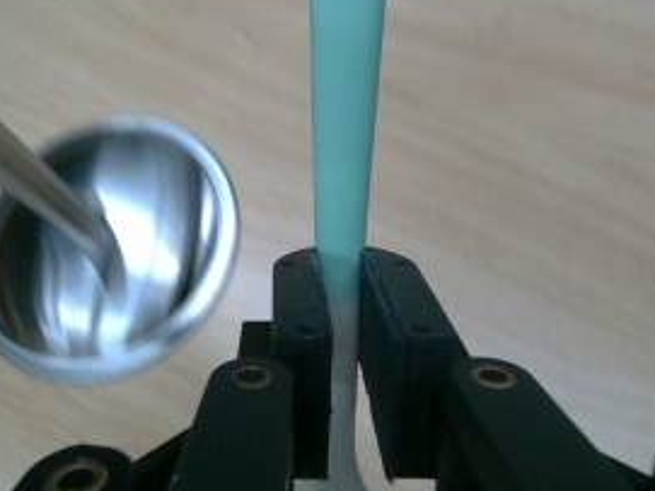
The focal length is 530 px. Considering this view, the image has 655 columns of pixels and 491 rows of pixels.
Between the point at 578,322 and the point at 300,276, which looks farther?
the point at 578,322

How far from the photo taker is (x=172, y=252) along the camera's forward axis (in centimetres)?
25.8

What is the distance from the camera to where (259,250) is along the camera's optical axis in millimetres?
258

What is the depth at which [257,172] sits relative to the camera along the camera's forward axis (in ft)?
0.90

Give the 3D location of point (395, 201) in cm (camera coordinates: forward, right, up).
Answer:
(26.1, 3.3, 2.1)

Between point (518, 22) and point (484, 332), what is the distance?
0.18 m

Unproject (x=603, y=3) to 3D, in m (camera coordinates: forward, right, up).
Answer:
(0.295, 0.148, 0.130)

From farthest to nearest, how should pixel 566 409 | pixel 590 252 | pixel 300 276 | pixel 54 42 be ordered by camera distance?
1. pixel 54 42
2. pixel 590 252
3. pixel 566 409
4. pixel 300 276

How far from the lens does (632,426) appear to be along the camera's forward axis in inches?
8.39

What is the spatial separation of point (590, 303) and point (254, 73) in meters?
0.21

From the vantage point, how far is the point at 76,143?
0.954 ft

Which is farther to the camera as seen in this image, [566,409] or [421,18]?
[421,18]

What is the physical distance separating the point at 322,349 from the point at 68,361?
0.21m

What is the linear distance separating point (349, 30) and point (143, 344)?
8.08 inches

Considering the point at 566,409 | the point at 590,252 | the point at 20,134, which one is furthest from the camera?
the point at 20,134

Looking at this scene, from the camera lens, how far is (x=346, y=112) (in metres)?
0.08

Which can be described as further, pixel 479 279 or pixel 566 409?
pixel 479 279

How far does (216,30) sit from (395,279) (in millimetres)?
275

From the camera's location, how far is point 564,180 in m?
0.26

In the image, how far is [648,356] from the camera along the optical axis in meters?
0.22

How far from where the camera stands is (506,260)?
24.4cm

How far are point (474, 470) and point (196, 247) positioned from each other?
213 mm

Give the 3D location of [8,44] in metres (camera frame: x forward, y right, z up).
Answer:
(0.332, -0.209, 0.132)
